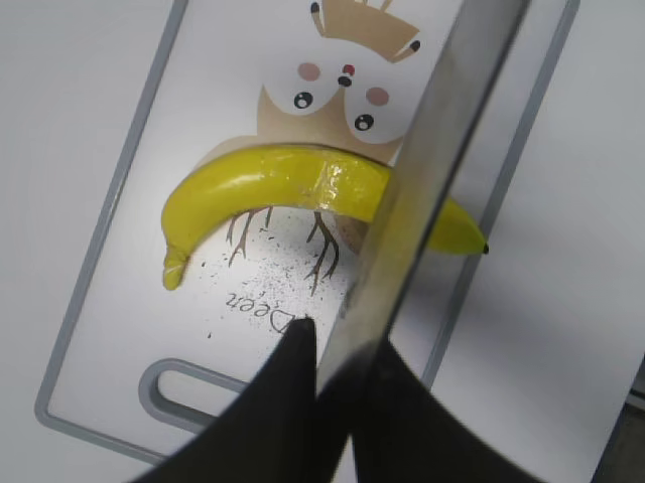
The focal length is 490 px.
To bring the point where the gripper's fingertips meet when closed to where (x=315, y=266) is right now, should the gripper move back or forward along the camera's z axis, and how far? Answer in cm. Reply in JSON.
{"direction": "forward", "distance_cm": 17.8}

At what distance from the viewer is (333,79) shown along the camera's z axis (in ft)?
0.950

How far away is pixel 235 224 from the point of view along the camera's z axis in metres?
0.295

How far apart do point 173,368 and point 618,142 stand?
30.0 cm

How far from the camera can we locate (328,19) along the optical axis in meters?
0.287

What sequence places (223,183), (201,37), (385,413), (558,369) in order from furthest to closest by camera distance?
(558,369), (201,37), (223,183), (385,413)

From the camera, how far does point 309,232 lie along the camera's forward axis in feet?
0.971

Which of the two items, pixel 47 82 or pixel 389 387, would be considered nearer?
pixel 389 387

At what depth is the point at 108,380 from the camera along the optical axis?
30.4 centimetres

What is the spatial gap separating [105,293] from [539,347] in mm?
267

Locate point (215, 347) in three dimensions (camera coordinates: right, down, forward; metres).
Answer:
(-0.067, 0.074, 0.302)

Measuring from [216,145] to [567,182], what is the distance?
21.1cm

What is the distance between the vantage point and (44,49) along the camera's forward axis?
29.1 cm

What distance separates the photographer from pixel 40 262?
0.991 ft

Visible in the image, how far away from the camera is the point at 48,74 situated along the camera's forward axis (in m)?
0.292

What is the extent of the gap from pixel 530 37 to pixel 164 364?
29.2cm

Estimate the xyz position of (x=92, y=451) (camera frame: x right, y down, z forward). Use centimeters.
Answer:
(-14.6, 14.1, 31.3)

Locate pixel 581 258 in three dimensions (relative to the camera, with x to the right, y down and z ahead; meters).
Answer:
(0.155, 0.019, 0.304)

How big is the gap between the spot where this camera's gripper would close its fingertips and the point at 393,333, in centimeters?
18.9

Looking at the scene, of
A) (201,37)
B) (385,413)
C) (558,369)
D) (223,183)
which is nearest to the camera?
(385,413)

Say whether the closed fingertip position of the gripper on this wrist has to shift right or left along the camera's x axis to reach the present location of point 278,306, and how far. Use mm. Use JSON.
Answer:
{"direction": "left", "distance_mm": 31}

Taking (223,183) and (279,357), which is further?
(223,183)

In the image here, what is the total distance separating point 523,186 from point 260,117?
0.534 feet

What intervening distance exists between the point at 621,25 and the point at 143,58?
0.917ft

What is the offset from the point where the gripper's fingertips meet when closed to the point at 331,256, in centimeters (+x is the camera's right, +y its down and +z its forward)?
(0.1, -1.5, 17.7)

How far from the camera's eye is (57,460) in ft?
1.028

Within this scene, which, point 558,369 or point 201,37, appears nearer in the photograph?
point 201,37
